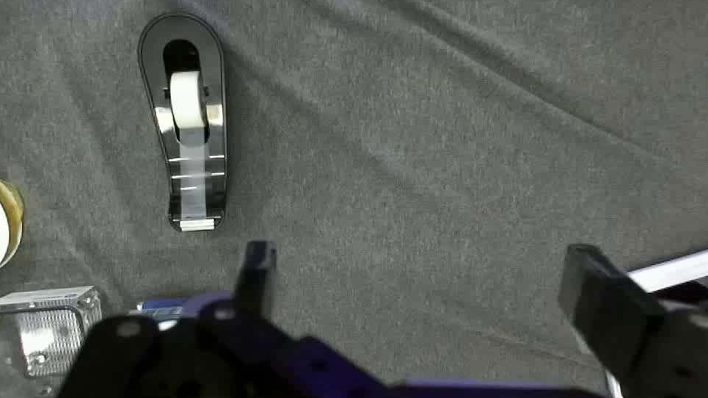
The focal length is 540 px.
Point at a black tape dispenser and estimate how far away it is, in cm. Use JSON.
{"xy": [178, 46], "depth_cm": 40.8}
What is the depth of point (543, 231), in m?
0.501
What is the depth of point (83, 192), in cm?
47.2
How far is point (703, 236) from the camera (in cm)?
50.8
